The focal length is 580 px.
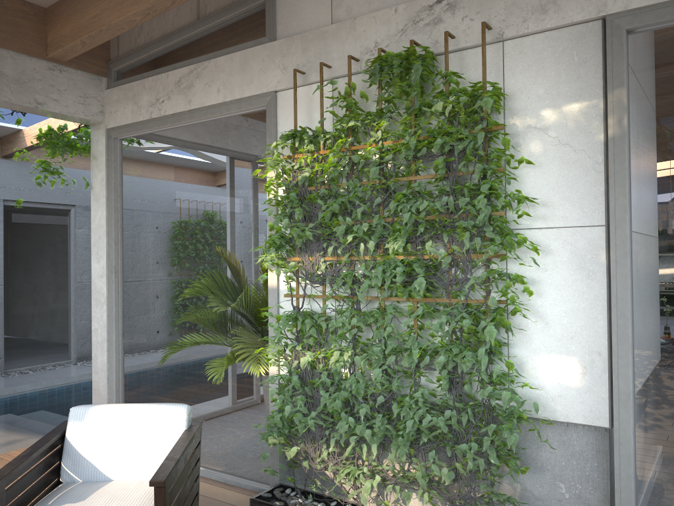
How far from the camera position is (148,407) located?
3181 mm

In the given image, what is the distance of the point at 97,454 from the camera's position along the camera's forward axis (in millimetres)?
3070

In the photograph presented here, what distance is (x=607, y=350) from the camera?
8.90ft

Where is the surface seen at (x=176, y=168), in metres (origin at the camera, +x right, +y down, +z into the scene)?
(-1.21, -0.64, 4.42)

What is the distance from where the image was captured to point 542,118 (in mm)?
2883

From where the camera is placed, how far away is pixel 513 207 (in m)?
2.96

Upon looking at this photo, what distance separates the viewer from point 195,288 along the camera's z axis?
430 centimetres

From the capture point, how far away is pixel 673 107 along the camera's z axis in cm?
258

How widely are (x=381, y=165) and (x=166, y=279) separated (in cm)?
211

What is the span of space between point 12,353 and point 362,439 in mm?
7096

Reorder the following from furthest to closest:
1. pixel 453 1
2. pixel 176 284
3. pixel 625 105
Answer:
1. pixel 176 284
2. pixel 453 1
3. pixel 625 105

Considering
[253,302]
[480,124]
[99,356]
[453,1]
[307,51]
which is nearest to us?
[480,124]

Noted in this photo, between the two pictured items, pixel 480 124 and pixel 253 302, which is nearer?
pixel 480 124

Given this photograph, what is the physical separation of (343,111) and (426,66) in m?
0.65

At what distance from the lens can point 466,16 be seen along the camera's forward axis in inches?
121

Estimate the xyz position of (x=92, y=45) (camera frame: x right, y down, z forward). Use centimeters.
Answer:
(-180, -153, 429)

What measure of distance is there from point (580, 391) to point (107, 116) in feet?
13.4

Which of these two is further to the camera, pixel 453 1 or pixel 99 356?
pixel 99 356

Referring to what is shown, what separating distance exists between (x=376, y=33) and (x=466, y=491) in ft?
8.56

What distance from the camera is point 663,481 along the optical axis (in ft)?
8.52

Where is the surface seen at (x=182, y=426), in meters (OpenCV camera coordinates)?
(-0.83, 0.94, 3.15)

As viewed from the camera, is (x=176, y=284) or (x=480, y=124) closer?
(x=480, y=124)

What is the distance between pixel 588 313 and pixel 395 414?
1.10 m
